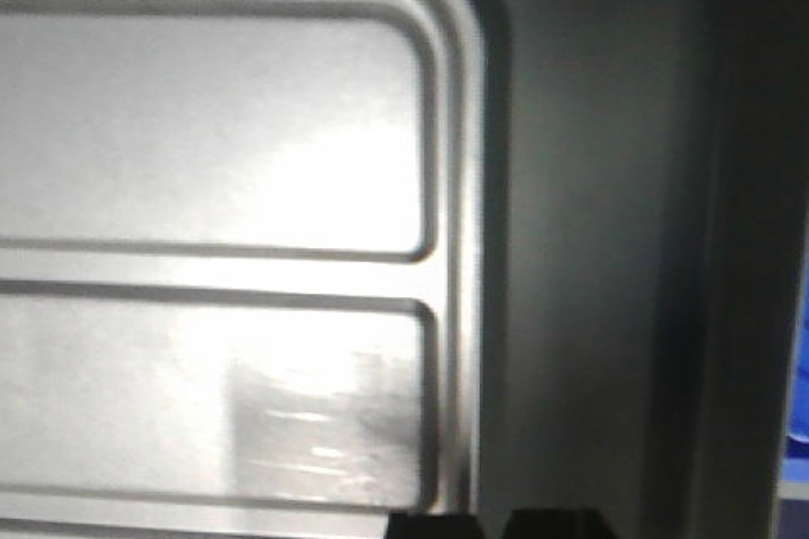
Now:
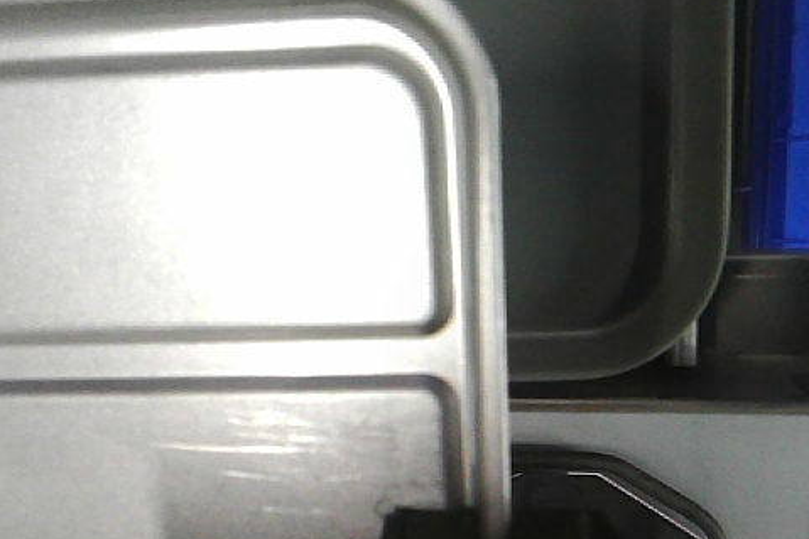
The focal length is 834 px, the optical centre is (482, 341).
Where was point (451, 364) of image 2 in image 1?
[434, 291]
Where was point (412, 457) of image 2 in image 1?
[396, 373]
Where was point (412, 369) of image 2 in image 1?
[399, 293]
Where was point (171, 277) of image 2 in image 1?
[186, 199]
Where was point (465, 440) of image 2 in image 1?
[446, 356]
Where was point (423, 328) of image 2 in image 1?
[410, 257]
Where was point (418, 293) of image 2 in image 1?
[408, 226]
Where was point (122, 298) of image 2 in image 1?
[140, 215]
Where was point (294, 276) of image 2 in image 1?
[299, 203]
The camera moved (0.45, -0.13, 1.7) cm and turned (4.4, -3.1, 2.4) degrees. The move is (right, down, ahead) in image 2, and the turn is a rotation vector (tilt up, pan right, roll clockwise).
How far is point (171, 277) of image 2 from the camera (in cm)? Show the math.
In image 1: (186, 199)
Lens distortion: small
With the camera's turn undone = (186, 199) rotated by (-4.4, 3.1, -2.4) degrees = (234, 277)
Parallax in x = 234 - 171 = 63 px
Pixels from centre = 234 - 482 = -248 px
Depth = (focal length * move right - pixels from centre * move ahead) / parallax = (834 * 0.45 - (-248) * 1.7) / 63 = (375.3 - (-421.6)) / 63 = 796.9 / 63 = 12.6 cm
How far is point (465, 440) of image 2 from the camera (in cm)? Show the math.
In image 1: (446, 356)
Lens distortion: small
With the camera's turn undone = (446, 356) rotated by (-4.4, 3.1, -2.4) degrees = (493, 421)
Parallax in x = 493 - 465 = 28 px
Pixels from centre = 493 - 482 = 11 px
Depth = (focal length * move right - pixels from centre * move ahead) / parallax = (834 * 0.45 - 11 * 1.7) / 28 = (375.3 - 18.7) / 28 = 356.6 / 28 = 12.7 cm
